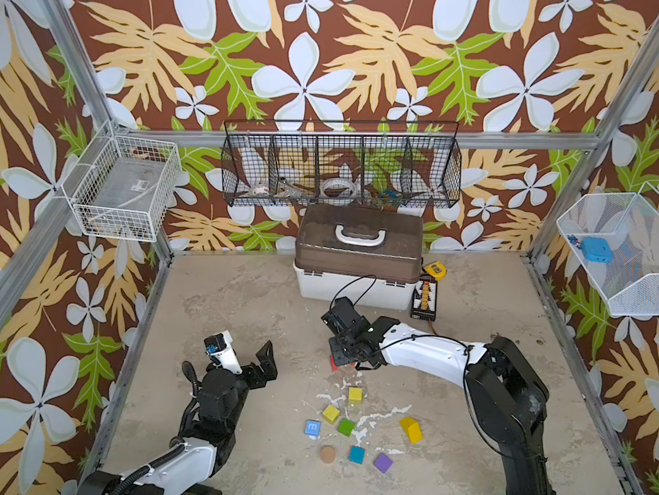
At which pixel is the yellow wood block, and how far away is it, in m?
(412, 429), 0.866 m
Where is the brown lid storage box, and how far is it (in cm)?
(372, 256), 92.7 cm
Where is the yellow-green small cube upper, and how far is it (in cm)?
(356, 395), 90.9 cm
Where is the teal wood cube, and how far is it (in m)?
(357, 454), 0.845 m
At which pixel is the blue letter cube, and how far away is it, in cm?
(312, 428), 86.8 cm
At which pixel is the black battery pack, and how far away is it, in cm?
(423, 307), 107.6 cm
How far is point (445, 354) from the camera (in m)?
0.578
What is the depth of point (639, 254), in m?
0.836
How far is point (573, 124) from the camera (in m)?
0.935
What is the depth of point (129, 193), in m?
0.865
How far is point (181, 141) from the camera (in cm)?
93.5
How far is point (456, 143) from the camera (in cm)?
91.6
